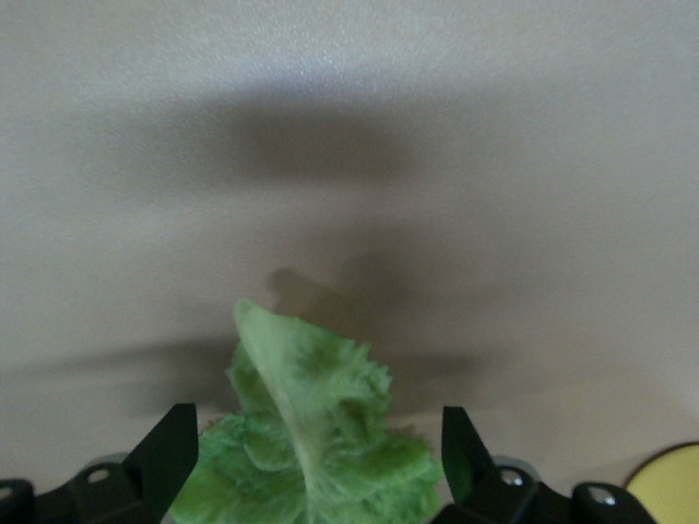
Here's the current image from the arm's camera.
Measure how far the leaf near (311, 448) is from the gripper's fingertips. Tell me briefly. Approximately 18mm.
